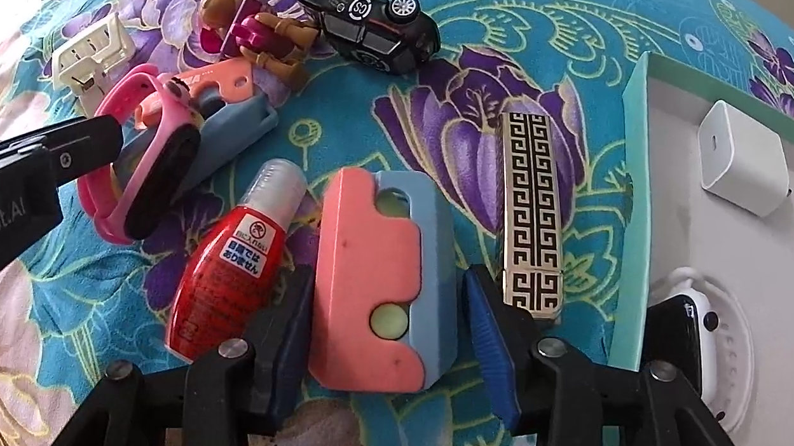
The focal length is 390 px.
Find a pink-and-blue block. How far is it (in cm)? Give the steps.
Position in the image: (377, 279)
Opposite edges: (315, 276), (460, 287)
Size in pixels = √((460 − 315)² + (287 − 276)²) = 145 px
Actual size ≈ 4.3 cm
Distance from the camera = focal length × actual size / size in pixels = 390 × 4.3 / 145 = 11.6 cm
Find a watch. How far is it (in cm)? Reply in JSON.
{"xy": [148, 158], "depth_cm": 11.1}
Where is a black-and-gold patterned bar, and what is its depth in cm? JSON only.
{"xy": [533, 209], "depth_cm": 12.3}
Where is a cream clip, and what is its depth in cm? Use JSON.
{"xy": [91, 53], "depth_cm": 16.3}
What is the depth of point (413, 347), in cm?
9.8
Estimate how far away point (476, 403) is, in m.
0.102
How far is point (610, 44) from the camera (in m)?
0.179
